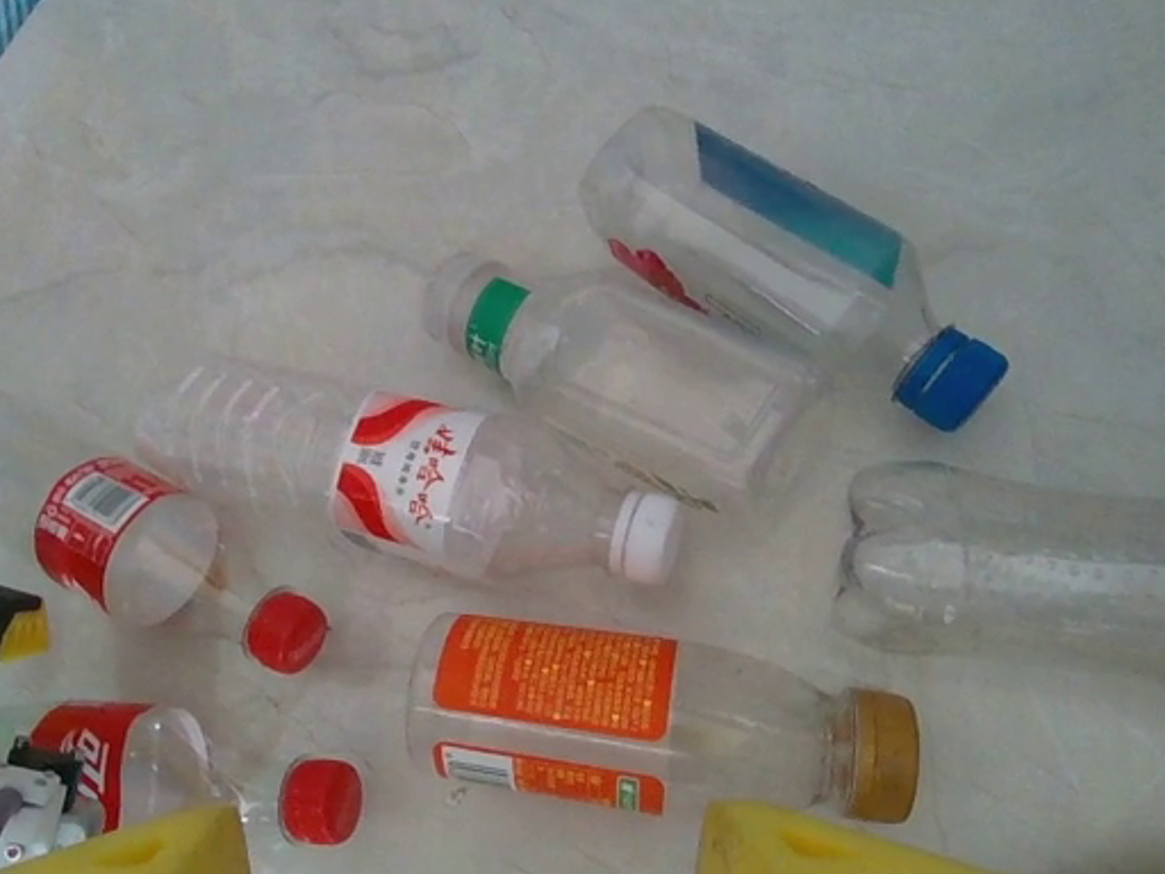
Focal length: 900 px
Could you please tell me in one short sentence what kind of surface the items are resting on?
They are resting on a pale, marble-patterned surface.
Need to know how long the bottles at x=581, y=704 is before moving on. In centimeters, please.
15.7 cm
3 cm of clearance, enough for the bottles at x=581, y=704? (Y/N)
N
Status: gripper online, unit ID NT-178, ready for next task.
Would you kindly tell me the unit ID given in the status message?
NT-178
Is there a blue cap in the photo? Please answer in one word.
Yes
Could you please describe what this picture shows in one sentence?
Several empty clear plastic bottles, some with colourful labels and caps, lie on a pale surface, with yellow gripper parts at the bottom edge.
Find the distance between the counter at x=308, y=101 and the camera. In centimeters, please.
47.5 cm
